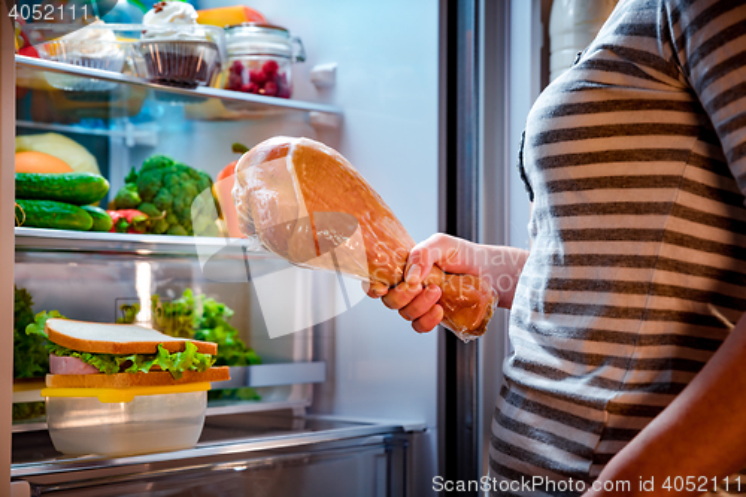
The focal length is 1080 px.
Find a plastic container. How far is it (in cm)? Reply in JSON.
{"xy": [126, 418], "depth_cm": 91.9}
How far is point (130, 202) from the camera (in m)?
1.12
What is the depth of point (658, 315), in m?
0.62
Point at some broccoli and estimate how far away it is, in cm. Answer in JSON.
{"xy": [170, 196], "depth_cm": 111.9}
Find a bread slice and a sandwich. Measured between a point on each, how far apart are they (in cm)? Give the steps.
Bread slice: at (136, 379), depth ≈ 92.1 cm
Sandwich: at (123, 355), depth ≈ 92.5 cm
Gap in the image plane ≈ 2.4 cm
Depth gap = 92.5 - 92.1 = 0.4 cm
Distance = sqrt(gap in the image plane^2 + depth gap^2) = sqrt(2.4^2 + 0.4^2) = 2.4 cm
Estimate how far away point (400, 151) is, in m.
1.12
